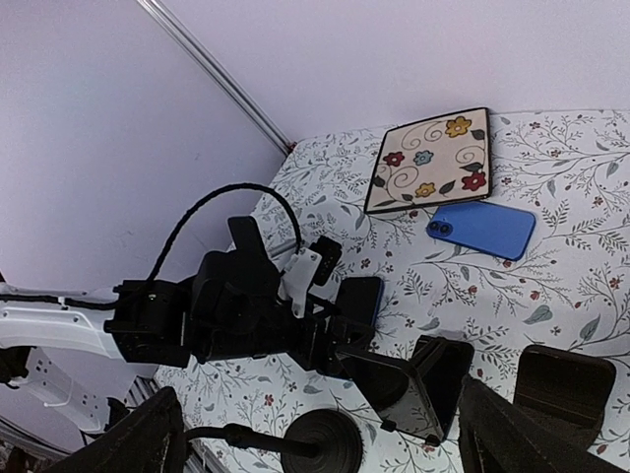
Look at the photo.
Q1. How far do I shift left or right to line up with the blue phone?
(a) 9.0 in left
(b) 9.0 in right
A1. b

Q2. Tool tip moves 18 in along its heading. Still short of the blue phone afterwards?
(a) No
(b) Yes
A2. a

